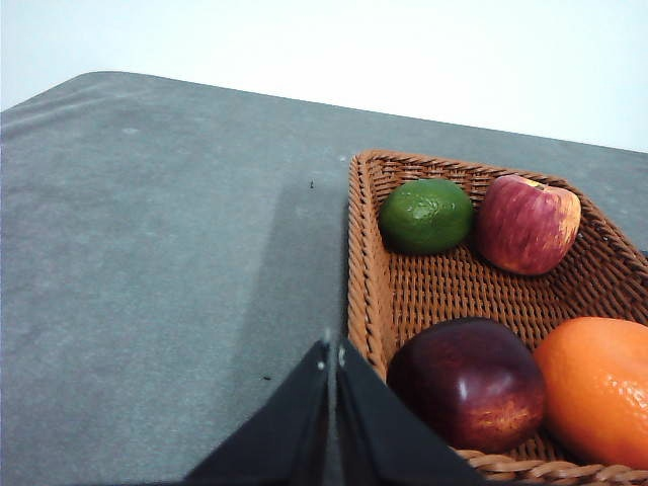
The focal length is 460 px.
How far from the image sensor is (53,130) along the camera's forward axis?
0.491 metres

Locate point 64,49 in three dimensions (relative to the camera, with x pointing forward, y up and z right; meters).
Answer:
(0.690, 0.289, -0.408)

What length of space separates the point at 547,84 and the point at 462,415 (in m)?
0.643

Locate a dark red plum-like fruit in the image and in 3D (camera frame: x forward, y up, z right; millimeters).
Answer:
(468,383), at (191, -58, 54)

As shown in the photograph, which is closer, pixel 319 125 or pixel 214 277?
pixel 214 277

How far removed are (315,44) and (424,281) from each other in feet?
1.542

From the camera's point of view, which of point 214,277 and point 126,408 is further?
point 214,277

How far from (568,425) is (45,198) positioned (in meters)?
0.401

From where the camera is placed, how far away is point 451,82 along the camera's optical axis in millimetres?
694

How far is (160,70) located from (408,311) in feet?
1.937

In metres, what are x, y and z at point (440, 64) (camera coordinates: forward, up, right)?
(0.679, 0.262, 0.153)

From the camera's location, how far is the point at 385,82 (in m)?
0.697

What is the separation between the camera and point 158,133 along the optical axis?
1.722 ft

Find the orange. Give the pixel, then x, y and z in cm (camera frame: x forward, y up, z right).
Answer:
(596,389), at (20.6, -6.5, 11.6)

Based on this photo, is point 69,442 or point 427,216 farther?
point 427,216

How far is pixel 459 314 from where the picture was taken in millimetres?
313

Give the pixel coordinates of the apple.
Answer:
[527,224]

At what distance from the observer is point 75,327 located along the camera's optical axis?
10.61 inches

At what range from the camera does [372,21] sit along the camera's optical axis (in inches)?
25.64

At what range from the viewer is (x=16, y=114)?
0.511m
